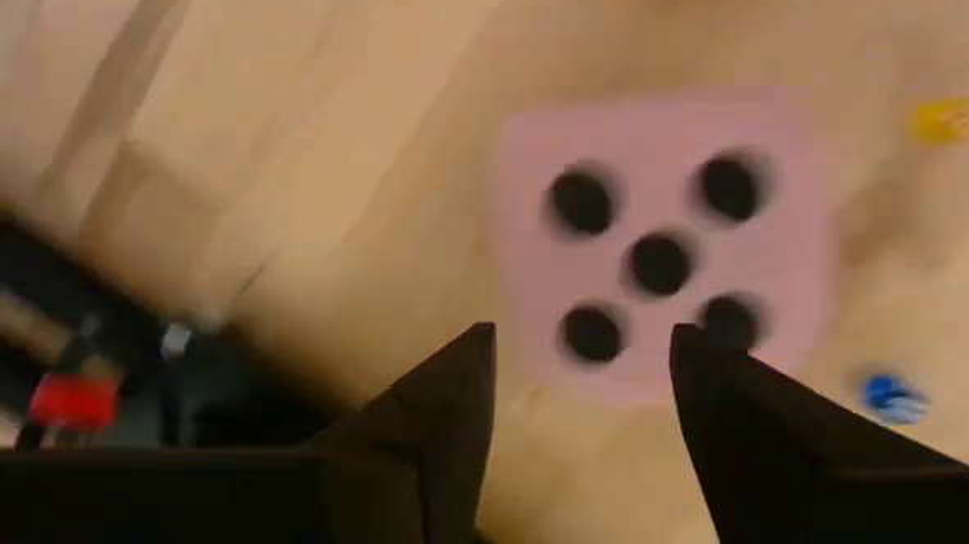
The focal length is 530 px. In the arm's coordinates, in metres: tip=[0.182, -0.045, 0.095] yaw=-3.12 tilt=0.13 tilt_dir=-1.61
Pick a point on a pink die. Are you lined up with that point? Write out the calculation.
Pink die: at (659, 240)
Spot straight below the gripper: (554, 250)
Offset right in the image: about 0.040 m
Offset up in the image: about 0.004 m
Image right, in the arm's axes = (cos(yaw), sin(yaw)) = (cos(-3.12), sin(-3.12)) = (-1.000, -0.022)
Image up, in the arm's axes = (-sin(yaw), cos(yaw)) = (0.022, -1.000)
Move = offset right * image right + offset up * image up = 0.040 * (-1.000, -0.022) + 0.004 * (0.022, -1.000) = (-0.040, -0.005) m
New position = tip + move = (0.182, -0.045) + (-0.040, -0.005) = (0.142, -0.050) m
Distance to move = sqrt((-0.040)^2 + (-0.005)^2) = 0.040 m
Lined up (within 0.02 m)? 0.040 >= 0.02, so no
